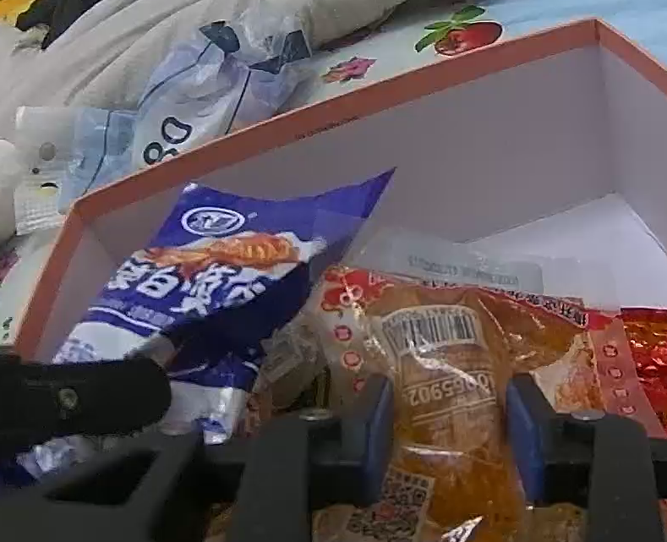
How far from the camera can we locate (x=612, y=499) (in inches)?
2.64

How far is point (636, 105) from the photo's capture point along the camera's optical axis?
26.3 cm

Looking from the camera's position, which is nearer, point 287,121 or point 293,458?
point 293,458

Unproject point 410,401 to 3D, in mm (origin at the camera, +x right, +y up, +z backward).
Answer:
(18, -31, -145)

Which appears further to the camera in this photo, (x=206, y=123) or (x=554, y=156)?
(x=206, y=123)

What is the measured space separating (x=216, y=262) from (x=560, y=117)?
203 millimetres

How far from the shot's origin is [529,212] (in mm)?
345

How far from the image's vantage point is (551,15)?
1.746 feet

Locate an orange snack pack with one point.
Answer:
[444,384]

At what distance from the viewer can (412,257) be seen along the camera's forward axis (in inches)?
6.95

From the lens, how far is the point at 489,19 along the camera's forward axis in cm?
56.4

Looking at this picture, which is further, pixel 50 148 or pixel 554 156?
pixel 50 148

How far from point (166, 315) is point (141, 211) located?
0.161m

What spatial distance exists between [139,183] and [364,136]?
12.3 centimetres

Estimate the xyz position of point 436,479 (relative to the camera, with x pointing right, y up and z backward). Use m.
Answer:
(0.022, -0.047, -0.135)

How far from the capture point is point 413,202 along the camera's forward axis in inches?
13.36

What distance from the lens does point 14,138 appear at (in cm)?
57.5

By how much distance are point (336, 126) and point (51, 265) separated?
0.160 meters
